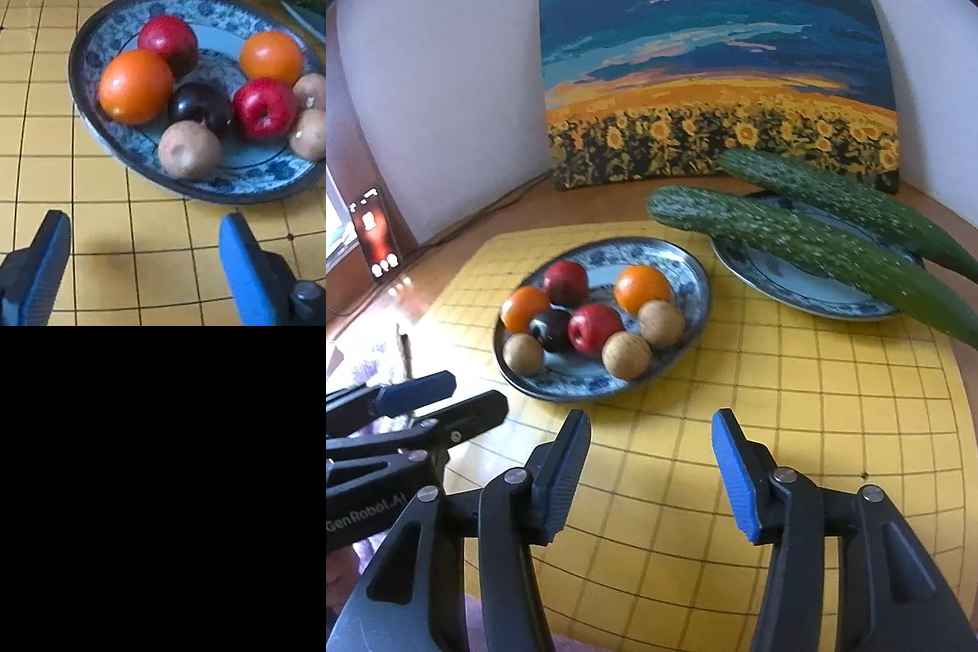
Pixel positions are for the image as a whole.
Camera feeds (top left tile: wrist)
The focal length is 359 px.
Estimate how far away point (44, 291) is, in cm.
8.8
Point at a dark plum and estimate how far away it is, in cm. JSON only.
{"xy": [200, 106], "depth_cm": 14.8}
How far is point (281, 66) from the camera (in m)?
0.169
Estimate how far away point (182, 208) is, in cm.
14.9
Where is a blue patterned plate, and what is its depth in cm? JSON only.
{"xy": [99, 33], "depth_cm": 19.0}
